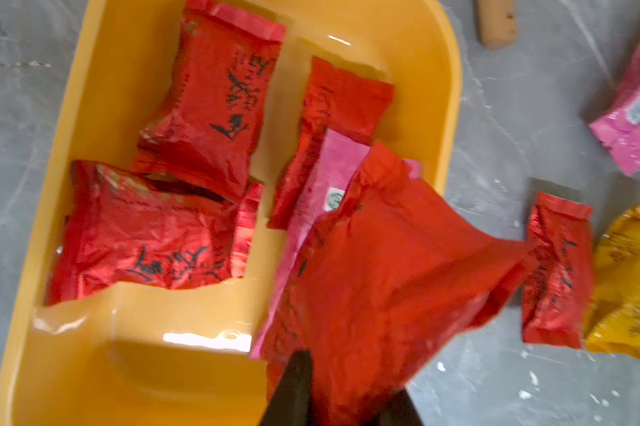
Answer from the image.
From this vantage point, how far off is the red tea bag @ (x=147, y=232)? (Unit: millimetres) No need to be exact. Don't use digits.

One hundred forty-nine millimetres

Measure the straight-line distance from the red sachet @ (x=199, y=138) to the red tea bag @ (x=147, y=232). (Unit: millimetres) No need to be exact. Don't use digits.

Forty-six millimetres

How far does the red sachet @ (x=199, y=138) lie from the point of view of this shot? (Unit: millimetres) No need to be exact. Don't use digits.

One hundred sixty-seven millimetres

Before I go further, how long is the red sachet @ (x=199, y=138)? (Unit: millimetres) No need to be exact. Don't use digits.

Ninety-three millimetres

